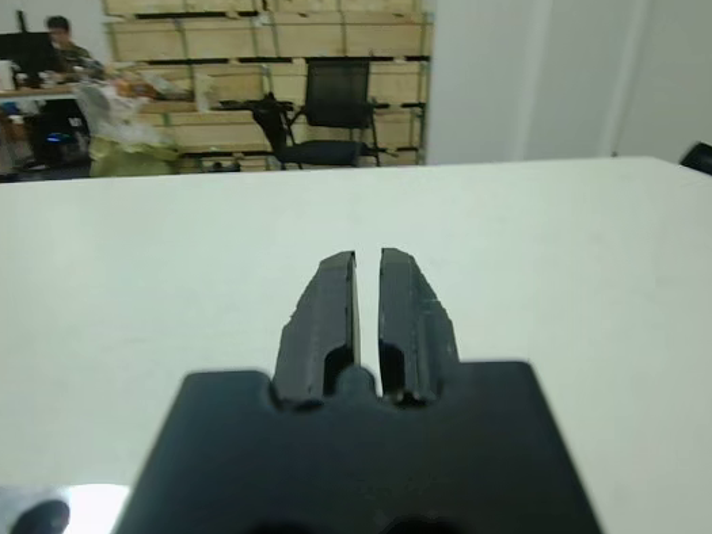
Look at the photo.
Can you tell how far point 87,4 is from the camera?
around 135.8 in
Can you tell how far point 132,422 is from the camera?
around 7.1 in
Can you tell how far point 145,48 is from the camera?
around 101.8 in
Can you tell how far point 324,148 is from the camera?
around 90.5 in
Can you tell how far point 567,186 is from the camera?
around 18.4 in
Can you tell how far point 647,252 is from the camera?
around 12.3 in
